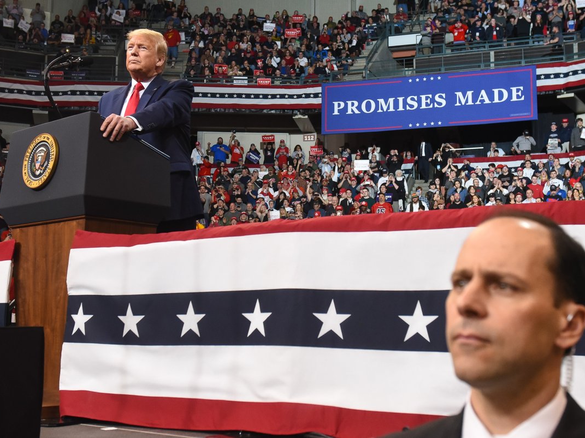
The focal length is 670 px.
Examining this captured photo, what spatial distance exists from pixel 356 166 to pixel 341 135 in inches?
254

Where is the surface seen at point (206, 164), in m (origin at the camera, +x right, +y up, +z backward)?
(-2.22, 1.41, -17.21)

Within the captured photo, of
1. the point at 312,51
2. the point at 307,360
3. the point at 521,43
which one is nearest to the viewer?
the point at 307,360

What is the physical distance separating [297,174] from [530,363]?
14.9 meters

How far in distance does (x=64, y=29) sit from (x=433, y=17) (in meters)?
12.2

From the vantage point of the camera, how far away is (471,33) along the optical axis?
19.4 metres

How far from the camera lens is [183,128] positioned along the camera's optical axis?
3021 millimetres

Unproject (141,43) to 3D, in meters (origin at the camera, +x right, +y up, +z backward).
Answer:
(-0.66, 0.77, -2.92)

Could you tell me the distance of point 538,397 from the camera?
2.63 feet

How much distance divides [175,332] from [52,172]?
2.72 feet

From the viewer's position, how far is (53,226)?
9.07 ft

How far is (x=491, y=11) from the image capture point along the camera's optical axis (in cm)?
1981

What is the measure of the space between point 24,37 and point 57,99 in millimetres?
3367

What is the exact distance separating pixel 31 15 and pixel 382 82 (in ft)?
40.8

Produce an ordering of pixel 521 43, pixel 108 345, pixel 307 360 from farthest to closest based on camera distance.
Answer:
1. pixel 521 43
2. pixel 108 345
3. pixel 307 360

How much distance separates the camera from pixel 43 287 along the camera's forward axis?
9.14 ft

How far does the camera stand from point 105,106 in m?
3.12

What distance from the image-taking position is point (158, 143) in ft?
9.70

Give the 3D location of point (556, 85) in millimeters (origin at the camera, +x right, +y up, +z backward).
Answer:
(7220, 3640, -18086)

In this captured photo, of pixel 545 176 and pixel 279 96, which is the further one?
pixel 279 96

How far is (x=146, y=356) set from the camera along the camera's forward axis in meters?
2.47

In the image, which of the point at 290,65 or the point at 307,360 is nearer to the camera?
the point at 307,360

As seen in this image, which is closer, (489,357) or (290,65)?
(489,357)
